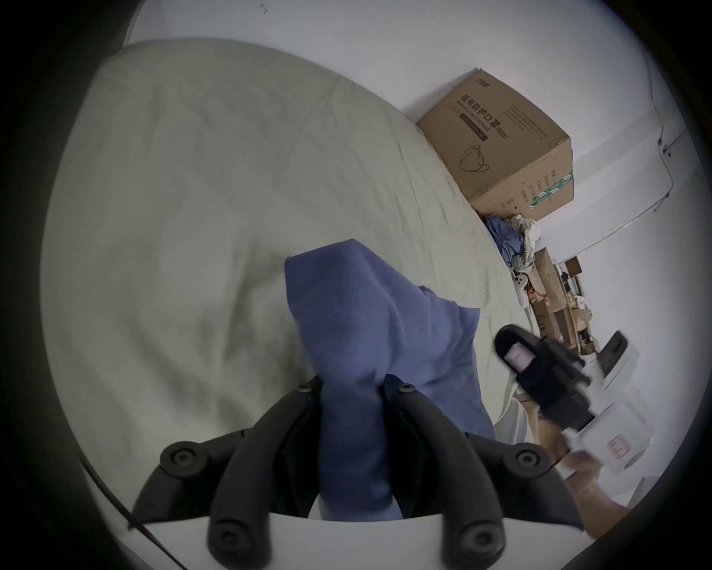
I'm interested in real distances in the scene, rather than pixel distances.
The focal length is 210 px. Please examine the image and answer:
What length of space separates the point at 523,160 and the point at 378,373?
0.833 metres

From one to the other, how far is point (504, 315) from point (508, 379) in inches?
6.56

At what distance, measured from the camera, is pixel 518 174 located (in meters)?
0.522

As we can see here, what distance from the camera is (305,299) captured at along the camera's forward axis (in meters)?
0.107

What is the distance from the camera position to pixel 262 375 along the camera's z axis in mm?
117

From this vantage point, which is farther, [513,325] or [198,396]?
[513,325]

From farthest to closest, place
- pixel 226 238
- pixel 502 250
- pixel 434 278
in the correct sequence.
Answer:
1. pixel 502 250
2. pixel 434 278
3. pixel 226 238

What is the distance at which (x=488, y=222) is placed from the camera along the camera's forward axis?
0.708 metres

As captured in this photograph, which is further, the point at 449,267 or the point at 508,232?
the point at 508,232

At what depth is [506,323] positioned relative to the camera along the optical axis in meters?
0.431

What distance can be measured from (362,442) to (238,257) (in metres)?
0.138

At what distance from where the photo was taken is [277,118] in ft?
0.721

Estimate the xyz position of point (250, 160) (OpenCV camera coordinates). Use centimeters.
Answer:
(-10.7, -12.6, 17.0)

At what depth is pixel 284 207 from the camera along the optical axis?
0.175 metres

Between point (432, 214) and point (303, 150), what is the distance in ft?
0.850

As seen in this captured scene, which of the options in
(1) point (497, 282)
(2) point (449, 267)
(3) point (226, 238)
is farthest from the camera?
(1) point (497, 282)

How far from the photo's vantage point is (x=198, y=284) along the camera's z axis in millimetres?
112

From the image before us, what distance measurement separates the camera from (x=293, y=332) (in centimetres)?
14.1

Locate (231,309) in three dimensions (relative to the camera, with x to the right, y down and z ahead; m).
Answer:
(-0.081, 0.015, 0.121)

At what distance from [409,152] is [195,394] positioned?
613 mm

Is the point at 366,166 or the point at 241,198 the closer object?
the point at 241,198

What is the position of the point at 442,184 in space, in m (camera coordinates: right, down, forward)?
(0.244, -0.286, 0.519)

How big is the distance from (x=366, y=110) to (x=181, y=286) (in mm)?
616
